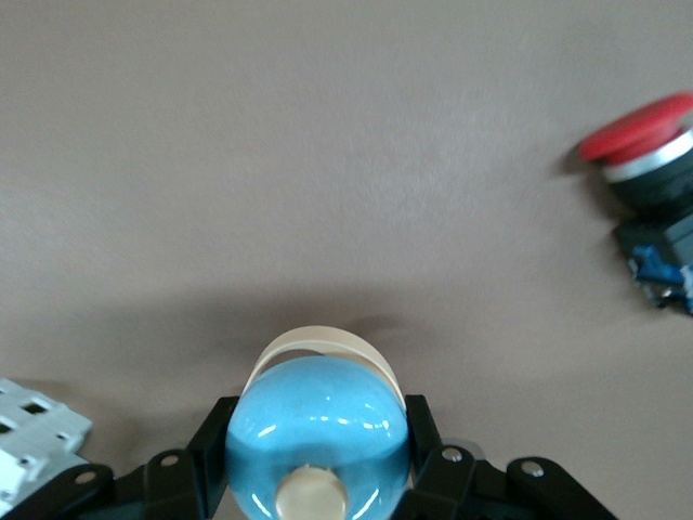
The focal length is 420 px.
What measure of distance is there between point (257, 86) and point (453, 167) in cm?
8.6

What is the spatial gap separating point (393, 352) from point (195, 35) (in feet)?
0.503

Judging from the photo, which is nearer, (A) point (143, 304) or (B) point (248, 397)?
(B) point (248, 397)

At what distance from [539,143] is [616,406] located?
0.116 meters

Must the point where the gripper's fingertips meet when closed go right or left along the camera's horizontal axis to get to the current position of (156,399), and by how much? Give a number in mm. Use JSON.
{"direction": "left", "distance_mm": 71}

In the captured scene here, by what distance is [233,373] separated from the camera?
177 mm

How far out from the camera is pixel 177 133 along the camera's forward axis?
0.170 meters

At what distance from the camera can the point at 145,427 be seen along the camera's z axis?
0.178 meters

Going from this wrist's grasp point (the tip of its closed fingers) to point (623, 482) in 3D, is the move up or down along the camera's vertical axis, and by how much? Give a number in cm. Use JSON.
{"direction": "down", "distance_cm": 3.5}

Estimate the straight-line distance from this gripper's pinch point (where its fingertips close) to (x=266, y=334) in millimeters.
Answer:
39

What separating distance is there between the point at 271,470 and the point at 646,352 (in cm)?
16.0

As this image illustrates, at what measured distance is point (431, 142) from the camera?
17.1cm

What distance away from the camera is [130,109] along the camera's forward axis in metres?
0.170

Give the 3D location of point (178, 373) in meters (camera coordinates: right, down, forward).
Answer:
(-0.072, 0.047, 0.177)

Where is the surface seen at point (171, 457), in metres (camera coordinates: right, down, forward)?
(-0.048, 0.053, 0.112)

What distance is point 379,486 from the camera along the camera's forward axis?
0.382 feet

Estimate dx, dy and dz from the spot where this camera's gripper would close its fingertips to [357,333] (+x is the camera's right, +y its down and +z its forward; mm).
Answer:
(15, -30, 12)

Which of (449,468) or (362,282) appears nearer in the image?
(449,468)

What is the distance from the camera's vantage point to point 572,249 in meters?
0.173

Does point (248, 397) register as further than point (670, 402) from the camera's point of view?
No

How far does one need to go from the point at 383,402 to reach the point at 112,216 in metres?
0.134

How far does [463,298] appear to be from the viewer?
174mm

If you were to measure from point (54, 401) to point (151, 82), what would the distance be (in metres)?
0.139

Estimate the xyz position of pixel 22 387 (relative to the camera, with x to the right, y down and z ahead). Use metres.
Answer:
(-0.139, 0.053, 0.176)

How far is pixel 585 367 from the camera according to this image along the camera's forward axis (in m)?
0.176
